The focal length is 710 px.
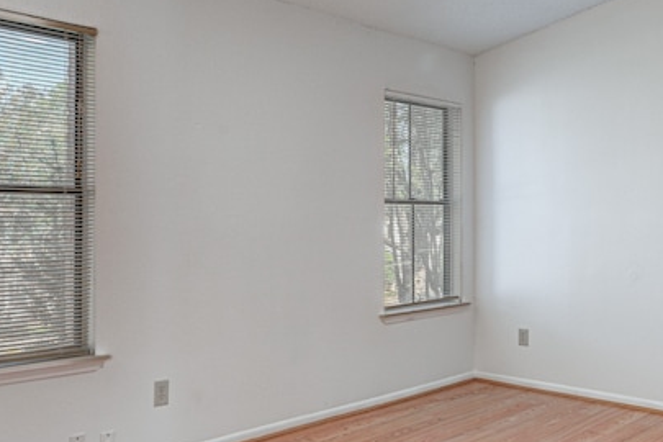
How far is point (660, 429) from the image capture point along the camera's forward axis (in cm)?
409

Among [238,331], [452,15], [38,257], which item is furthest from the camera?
[452,15]

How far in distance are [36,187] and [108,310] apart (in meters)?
0.64

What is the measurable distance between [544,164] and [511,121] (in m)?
0.43

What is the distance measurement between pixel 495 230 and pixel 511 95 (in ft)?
3.35

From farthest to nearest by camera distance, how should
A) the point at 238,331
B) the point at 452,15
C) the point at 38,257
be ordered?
1. the point at 452,15
2. the point at 238,331
3. the point at 38,257

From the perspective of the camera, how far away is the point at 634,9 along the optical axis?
15.0 ft

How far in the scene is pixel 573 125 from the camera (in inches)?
192

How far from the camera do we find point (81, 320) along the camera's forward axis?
3299 mm

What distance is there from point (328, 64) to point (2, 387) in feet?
8.22

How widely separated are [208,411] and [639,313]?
280cm

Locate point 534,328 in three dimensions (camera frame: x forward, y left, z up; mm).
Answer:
(5104, -1478, -778)

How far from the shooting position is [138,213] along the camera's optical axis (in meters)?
3.41

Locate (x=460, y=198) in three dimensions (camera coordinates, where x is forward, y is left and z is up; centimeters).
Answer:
(534, -99, 17)

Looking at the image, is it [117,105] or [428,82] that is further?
[428,82]

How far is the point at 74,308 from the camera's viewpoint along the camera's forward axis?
327 cm

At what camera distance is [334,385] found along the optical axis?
14.4 ft

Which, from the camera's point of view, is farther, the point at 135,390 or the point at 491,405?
the point at 491,405

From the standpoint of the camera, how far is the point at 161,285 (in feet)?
11.5

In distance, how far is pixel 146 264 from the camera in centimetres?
344

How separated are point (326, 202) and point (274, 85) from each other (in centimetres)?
78

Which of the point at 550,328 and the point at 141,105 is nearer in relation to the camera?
the point at 141,105

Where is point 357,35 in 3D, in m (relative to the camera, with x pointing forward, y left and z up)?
(4.51, -0.17, 1.20)
